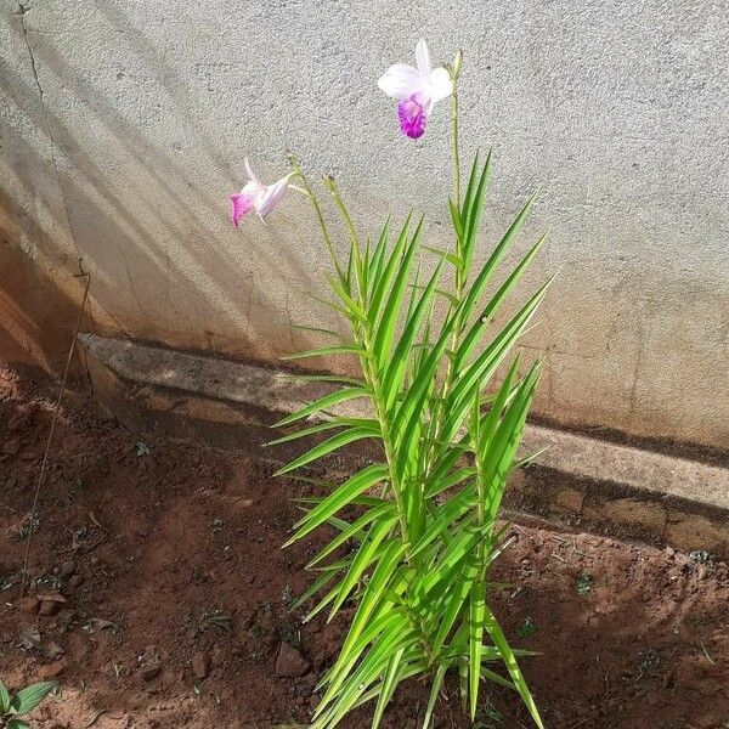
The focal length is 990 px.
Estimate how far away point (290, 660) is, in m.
2.53
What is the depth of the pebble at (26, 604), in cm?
280.5
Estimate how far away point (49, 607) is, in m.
2.79
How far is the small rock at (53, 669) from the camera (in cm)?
265.6
